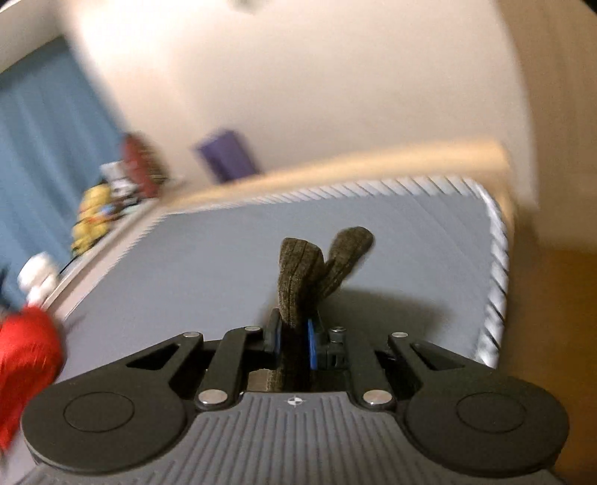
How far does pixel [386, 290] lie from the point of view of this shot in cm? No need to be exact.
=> 34 cm
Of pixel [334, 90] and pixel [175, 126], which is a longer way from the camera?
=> Pixel [175, 126]
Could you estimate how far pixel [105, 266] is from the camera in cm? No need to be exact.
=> 127 cm
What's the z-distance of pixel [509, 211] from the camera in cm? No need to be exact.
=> 34 cm
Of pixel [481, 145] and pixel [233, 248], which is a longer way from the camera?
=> Pixel [233, 248]
